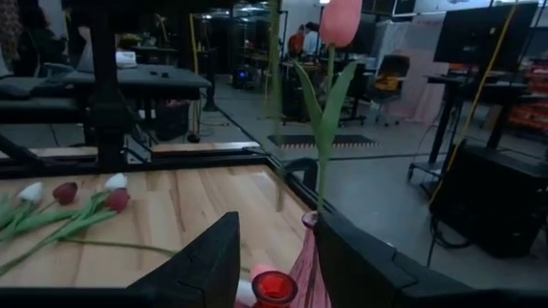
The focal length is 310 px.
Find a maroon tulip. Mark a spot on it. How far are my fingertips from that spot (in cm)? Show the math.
Where the fingertips would meet: pixel (281, 224), depth ≈ 10.9 cm
Maroon tulip: pixel (64, 193), depth ≈ 52.5 cm
Ahead = object depth - fingertip depth = 52.5 - 10.9 = 41.6 cm
Right of the fingertips ≈ -33.0 cm
Down from the fingertips ≈ 2.0 cm
Distance = √(ahead² + right² + down²) = √(41.6² + (-33.0)² + 2.0²) = 53.1 cm
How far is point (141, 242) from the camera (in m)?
0.45
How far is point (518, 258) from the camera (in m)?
1.81
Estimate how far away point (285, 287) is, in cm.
25.2
